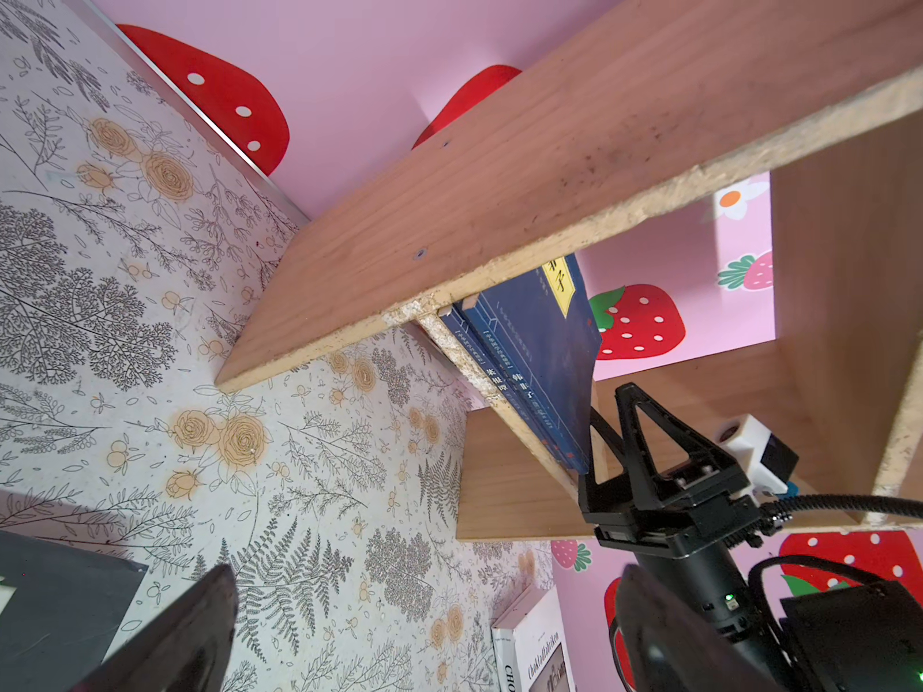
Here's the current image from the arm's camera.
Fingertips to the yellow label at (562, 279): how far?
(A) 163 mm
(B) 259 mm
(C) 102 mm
B
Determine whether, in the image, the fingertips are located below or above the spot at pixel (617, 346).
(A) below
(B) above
A
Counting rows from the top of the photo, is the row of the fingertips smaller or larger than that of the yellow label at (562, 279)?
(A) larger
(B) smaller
A
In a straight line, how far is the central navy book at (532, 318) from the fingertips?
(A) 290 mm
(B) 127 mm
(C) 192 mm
C
